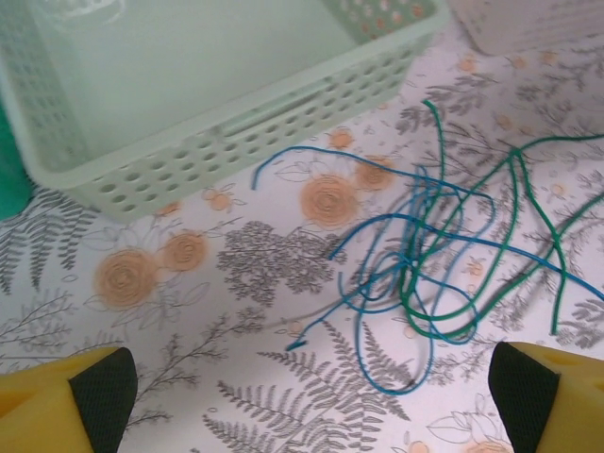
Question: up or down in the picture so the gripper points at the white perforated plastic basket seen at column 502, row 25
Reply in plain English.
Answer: To be aimed dead at the white perforated plastic basket seen at column 502, row 25, I should move in my camera view up.

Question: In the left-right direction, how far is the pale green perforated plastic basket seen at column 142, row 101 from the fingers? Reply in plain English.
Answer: Measured left/right from the fingertips, the pale green perforated plastic basket seen at column 142, row 101 sits 0.132 m to the left.

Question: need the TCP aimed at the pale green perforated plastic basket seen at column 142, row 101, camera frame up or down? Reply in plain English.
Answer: In the wrist camera image, pointing straight at the pale green perforated plastic basket seen at column 142, row 101 requires the gripper to move up.

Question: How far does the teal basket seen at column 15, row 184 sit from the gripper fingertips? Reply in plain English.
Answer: The gap from the gripper tips to the teal basket seen at column 15, row 184 is around 0.241 m.

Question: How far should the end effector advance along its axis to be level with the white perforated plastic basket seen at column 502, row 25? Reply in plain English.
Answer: Only counting the approach direction, the white perforated plastic basket seen at column 502, row 25 is forward of the fingertip plane by 0.251 m.

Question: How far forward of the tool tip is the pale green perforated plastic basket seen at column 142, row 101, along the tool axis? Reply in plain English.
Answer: The remaining forward travel before the fingers are even with the pale green perforated plastic basket seen at column 142, row 101 is 0.234 m.

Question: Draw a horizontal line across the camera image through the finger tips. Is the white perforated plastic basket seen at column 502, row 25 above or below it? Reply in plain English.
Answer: In the camera image, the white perforated plastic basket seen at column 502, row 25 is above the finger tips.

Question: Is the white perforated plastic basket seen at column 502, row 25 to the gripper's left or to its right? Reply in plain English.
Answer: The white perforated plastic basket seen at column 502, row 25 is positioned to the gripper's right.

